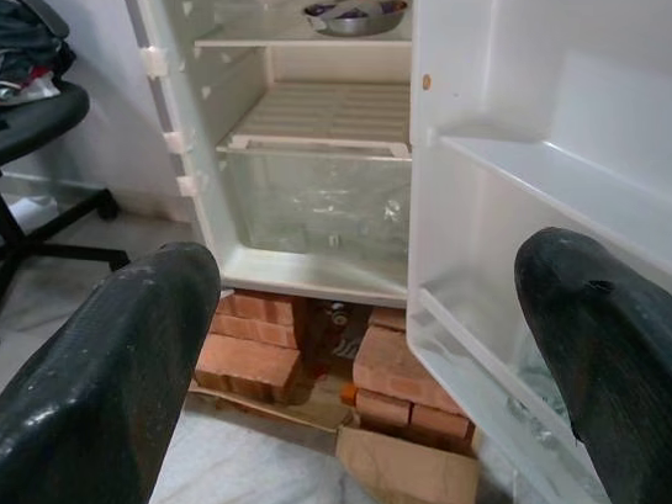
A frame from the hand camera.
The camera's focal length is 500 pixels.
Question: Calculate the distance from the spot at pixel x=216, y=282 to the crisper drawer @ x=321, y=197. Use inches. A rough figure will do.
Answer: 32 inches

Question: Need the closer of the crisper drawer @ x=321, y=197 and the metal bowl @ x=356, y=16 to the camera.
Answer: the metal bowl

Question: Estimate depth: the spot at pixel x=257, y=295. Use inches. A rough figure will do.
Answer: 38 inches

